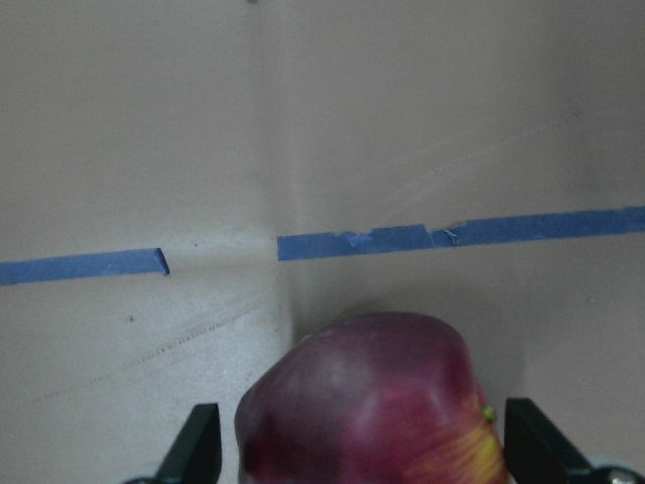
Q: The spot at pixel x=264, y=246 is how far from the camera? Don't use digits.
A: eight inches
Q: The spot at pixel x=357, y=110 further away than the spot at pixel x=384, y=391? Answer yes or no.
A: yes
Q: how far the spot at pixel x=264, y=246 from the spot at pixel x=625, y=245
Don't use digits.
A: six inches
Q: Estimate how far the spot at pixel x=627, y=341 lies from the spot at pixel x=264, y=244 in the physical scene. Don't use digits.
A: six inches
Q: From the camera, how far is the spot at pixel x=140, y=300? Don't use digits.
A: eight inches
